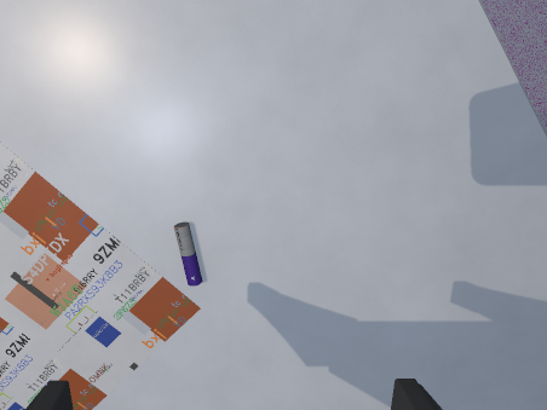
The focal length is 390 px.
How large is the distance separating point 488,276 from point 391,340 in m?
0.08

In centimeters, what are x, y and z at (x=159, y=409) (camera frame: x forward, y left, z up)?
(30.3, 9.4, -16.4)

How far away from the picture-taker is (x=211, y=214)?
0.26 metres

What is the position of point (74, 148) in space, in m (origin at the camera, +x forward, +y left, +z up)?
(0.234, 0.130, 0.037)

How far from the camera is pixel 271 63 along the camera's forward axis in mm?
233

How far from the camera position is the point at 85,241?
254mm

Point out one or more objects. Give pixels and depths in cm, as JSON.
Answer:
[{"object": "battery", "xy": [188, 254], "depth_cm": 25.4}]

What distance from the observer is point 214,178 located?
0.821ft

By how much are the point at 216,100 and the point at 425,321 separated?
0.22 m

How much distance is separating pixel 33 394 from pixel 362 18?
1.180ft

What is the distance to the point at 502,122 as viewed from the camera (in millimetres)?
260

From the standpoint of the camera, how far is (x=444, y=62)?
0.24m

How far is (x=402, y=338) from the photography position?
0.30 meters

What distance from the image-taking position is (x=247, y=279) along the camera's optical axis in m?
0.28
